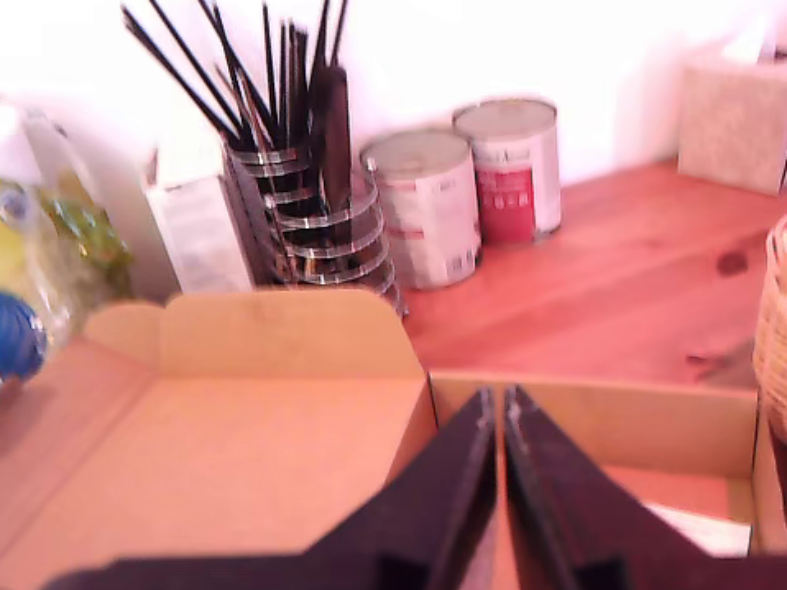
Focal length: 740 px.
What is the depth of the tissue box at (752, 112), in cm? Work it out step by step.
Physical span ≈ 12.4 cm
Endpoints: (749, 187), (754, 64)
Span in the image = √((754 - 749)² + (187 - 64)²) = 123 px
Depth = focal length · physical span / span in the image = 740 · 12.4 / 123 = 74.6 cm
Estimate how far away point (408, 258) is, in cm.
65.3
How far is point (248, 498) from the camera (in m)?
0.394
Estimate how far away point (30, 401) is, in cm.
47.6
